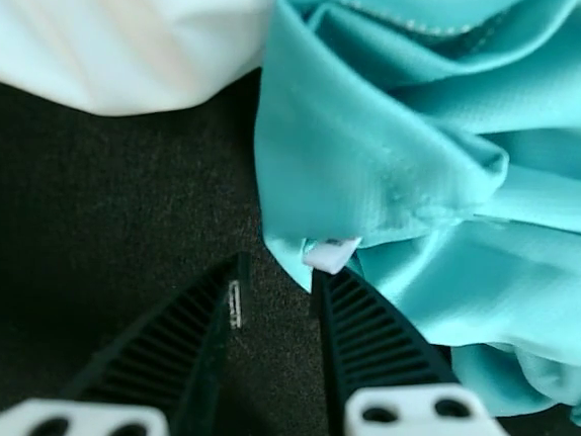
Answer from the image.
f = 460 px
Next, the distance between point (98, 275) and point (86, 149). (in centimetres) 5.5 cm
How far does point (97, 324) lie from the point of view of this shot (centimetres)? 20.6 cm
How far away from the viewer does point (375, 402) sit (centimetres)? 7.9 cm
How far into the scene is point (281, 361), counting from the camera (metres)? 0.215 m
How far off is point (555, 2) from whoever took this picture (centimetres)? 12.6 cm
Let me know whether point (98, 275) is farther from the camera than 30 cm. no
